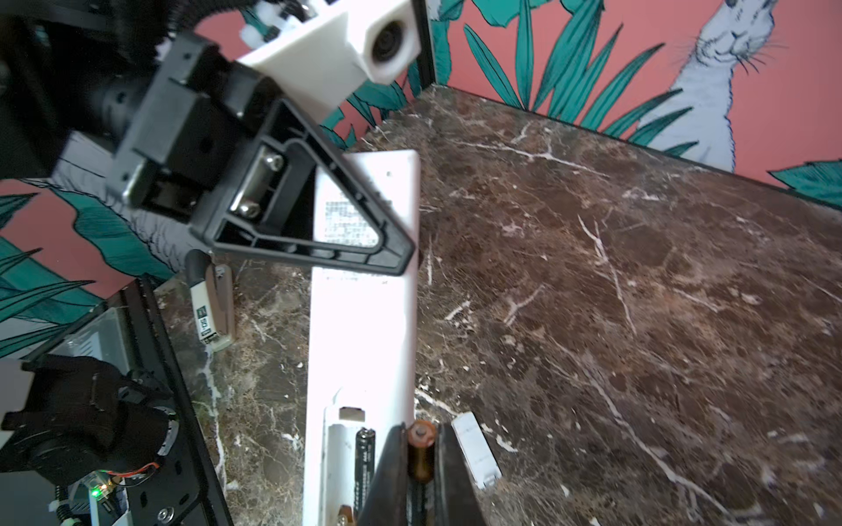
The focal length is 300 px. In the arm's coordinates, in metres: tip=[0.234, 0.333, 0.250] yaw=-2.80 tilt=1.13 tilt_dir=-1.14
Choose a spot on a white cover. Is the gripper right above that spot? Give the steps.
White cover: pixel (476, 448)
Going straight down, the gripper lands at: (462, 490)
Offset right in the picture ≈ 0.018 m
Offset up in the picture ≈ 0.032 m
Picture right, in the arm's axes = (cos(yaw), sin(yaw)) = (cos(-2.80), sin(-2.80)) = (-0.942, -0.335)
Picture up, in the arm's axes = (-sin(yaw), cos(yaw)) = (0.335, -0.942)
Move = offset right * picture right + offset up * picture up = 0.018 * (-0.942, -0.335) + 0.032 * (0.335, -0.942) = (-0.006, -0.036) m
Target = tip + move = (0.234, 0.333) + (-0.006, -0.036) = (0.228, 0.297) m
Length of the move = sqrt((-0.006)^2 + (-0.036)^2) = 0.036 m
Lined up (within 0.02 m)? 0.036 >= 0.02, so no
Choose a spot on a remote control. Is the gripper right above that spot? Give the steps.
Remote control: pixel (364, 328)
Going straight down, the gripper lands at: (462, 490)
Offset right in the picture ≈ -0.023 m
Offset up in the picture ≈ 0.043 m
Picture right, in the arm's axes = (cos(yaw), sin(yaw)) = (cos(-2.80), sin(-2.80)) = (-0.942, -0.335)
Picture up, in the arm's axes = (-sin(yaw), cos(yaw)) = (0.335, -0.942)
Move = offset right * picture right + offset up * picture up = -0.023 * (-0.942, -0.335) + 0.043 * (0.335, -0.942) = (0.036, -0.033) m
Target = tip + move = (0.234, 0.333) + (0.036, -0.033) = (0.270, 0.300) m
Length of the move = sqrt(0.036^2 + (-0.033)^2) = 0.049 m
Lined up (within 0.02 m)? 0.049 >= 0.02, so no
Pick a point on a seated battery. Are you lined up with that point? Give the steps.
Seated battery: pixel (365, 455)
Going straight down, the gripper lands at: (462, 490)
Offset right in the picture ≈ -0.026 m
Offset up in the picture ≈ 0.001 m
Picture right, in the arm's axes = (cos(yaw), sin(yaw)) = (cos(-2.80), sin(-2.80)) = (-0.942, -0.335)
Picture up, in the arm's axes = (-sin(yaw), cos(yaw)) = (0.335, -0.942)
Move = offset right * picture right + offset up * picture up = -0.026 * (-0.942, -0.335) + 0.001 * (0.335, -0.942) = (0.025, 0.008) m
Target = tip + move = (0.234, 0.333) + (0.025, 0.008) = (0.259, 0.341) m
Length of the move = sqrt(0.025^2 + 0.008^2) = 0.026 m
Lined up (within 0.02 m)? 0.026 >= 0.02, so no
